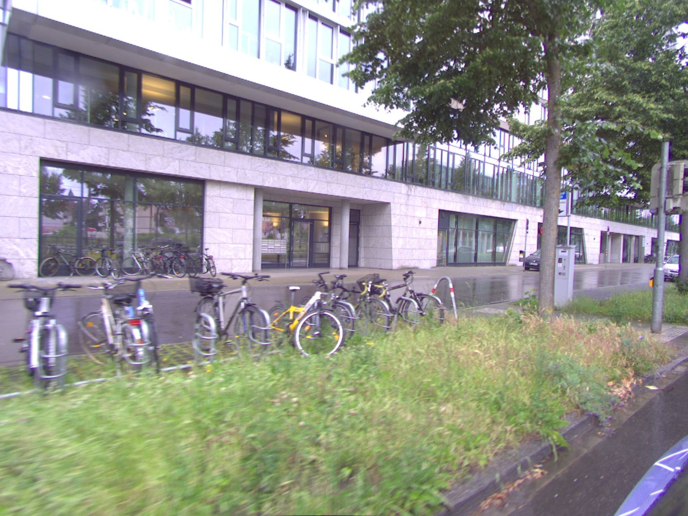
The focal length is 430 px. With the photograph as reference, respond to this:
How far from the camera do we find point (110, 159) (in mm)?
14029

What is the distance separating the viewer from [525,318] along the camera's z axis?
6573 millimetres

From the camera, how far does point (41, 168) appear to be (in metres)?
14.0

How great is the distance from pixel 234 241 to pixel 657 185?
13988mm

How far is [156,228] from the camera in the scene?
75.7 feet

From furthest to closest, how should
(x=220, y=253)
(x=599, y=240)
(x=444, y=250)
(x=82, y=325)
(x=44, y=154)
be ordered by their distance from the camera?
1. (x=599, y=240)
2. (x=444, y=250)
3. (x=220, y=253)
4. (x=44, y=154)
5. (x=82, y=325)

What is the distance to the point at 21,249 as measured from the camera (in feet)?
40.9

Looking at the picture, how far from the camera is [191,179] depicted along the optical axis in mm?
16510

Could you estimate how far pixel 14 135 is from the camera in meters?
12.3

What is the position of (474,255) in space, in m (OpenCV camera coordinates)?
(9.11, -0.21, 30.33)

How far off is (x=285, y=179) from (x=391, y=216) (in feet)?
23.6

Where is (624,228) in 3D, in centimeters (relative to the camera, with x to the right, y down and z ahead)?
(3237, -332, 5082)

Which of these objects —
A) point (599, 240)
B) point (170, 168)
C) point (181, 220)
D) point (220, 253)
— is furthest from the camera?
point (599, 240)

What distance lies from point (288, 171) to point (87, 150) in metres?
7.96

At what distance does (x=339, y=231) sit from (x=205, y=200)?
9.05m

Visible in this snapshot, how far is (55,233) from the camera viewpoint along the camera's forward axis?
19916mm

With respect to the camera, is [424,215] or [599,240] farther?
[599,240]

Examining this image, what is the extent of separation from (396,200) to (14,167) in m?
17.2

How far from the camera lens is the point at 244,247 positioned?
1795cm

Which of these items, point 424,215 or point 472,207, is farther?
point 472,207

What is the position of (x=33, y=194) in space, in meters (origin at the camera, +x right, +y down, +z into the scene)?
(-9.49, -1.86, 12.63)

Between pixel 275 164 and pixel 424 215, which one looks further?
pixel 424 215

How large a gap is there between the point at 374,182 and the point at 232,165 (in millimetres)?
8250
